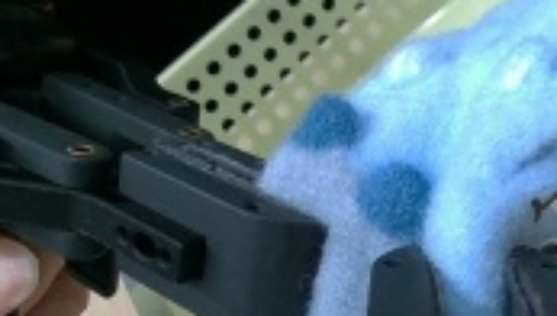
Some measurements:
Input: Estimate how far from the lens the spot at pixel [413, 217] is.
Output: approximately 11.4 centimetres
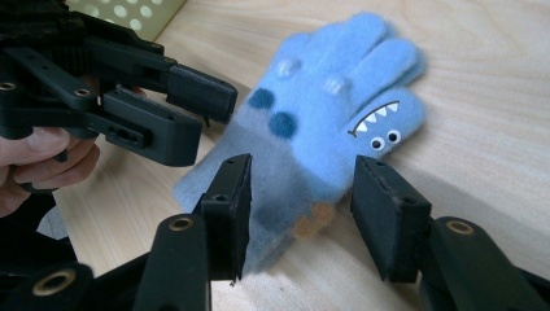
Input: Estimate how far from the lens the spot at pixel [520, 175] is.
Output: approximately 10.0 centimetres
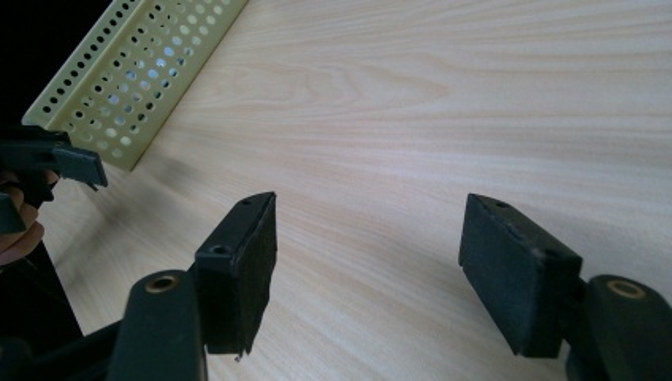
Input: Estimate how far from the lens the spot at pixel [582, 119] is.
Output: approximately 13.0 centimetres
